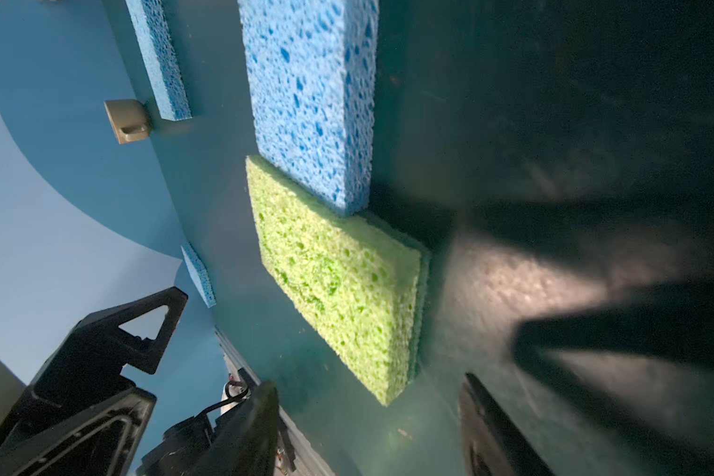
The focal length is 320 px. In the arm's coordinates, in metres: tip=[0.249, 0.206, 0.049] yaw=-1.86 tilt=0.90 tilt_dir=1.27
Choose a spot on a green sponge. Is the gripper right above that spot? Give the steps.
Green sponge: at (342, 265)
Where the gripper would land: (443, 324)
Gap right in the picture ≈ -0.034 m
Gap up in the picture ≈ 0.016 m
Picture right, in the arm's axes = (cos(yaw), sin(yaw)) = (cos(-1.86), sin(-1.86)) = (-0.285, -0.958)
Picture up, in the arm's axes = (-sin(yaw), cos(yaw)) = (0.958, -0.285)
Move = gap right · picture right + gap up · picture up = -0.034 · (-0.285, -0.958) + 0.016 · (0.958, -0.285) = (0.025, 0.028) m
Target = tip + move = (0.249, 0.206) + (0.025, 0.028) = (0.274, 0.234) m
Length of the move = √(0.025² + 0.028²) = 0.038 m
Lined up (within 0.02 m)? 0.038 ≥ 0.02, so no
